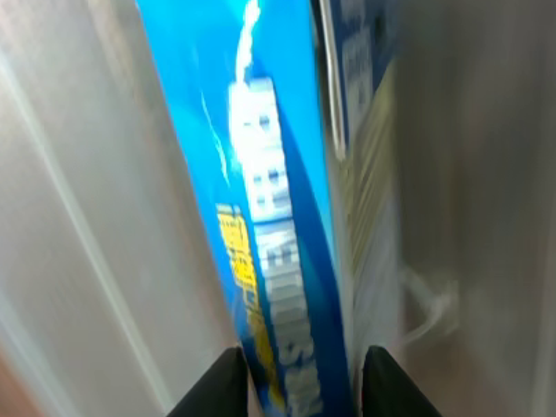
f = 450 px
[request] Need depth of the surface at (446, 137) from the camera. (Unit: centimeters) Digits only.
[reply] 17.6
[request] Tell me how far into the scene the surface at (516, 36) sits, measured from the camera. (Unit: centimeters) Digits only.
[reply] 16.0
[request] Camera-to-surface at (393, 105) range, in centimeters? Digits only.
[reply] 16.9
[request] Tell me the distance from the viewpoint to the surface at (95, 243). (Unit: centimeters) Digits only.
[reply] 18.7
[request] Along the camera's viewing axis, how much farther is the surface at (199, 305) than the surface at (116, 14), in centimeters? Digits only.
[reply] 5.4
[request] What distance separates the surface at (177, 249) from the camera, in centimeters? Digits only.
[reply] 19.0
